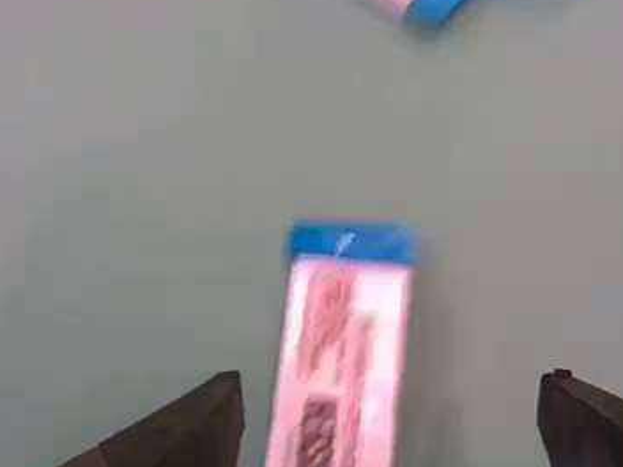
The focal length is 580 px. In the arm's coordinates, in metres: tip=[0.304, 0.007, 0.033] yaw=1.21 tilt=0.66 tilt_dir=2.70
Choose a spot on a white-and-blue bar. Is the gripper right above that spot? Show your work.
White-and-blue bar: at (333, 407)
Going straight down, the gripper lands at: (376, 415)
Error right in the picture ≈ -0.011 m
Error up in the picture ≈ 0.002 m
Picture right, in the arm's axes = (cos(yaw), sin(yaw)) = (cos(1.21), sin(1.21)) = (0.353, 0.936)
Picture up, in the arm's axes = (-sin(yaw), cos(yaw)) = (-0.936, 0.353)
Move = error right * picture right + error up * picture up = -0.011 * (0.353, 0.936) + 0.002 * (-0.936, 0.353) = (-0.006, -0.010) m
Goal = tip + move = (0.304, 0.007) + (-0.006, -0.010) = (0.298, -0.003) m
Length of the move = sqrt((-0.006)^2 + (-0.010)^2) = 0.012 m
Lined up (within 0.02 m)? 0.012 < 0.02, so yes
